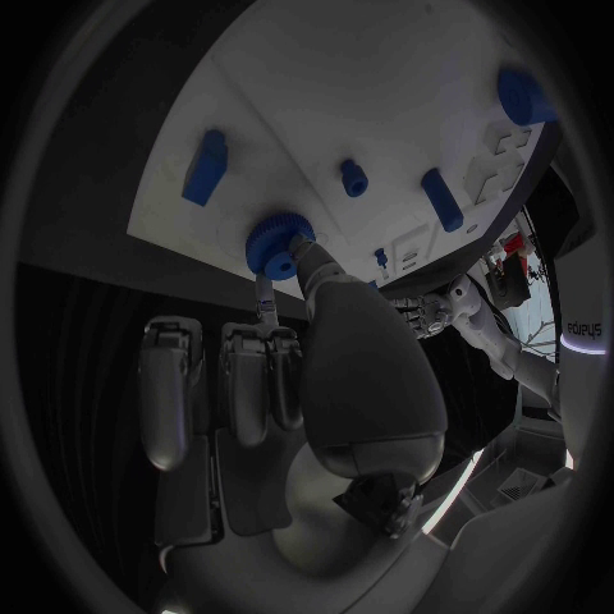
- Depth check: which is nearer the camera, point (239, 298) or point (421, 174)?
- point (421, 174)
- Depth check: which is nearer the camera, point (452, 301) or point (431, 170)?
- point (431, 170)
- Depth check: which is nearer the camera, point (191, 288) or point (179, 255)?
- point (179, 255)
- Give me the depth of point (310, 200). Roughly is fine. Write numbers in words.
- twelve centimetres
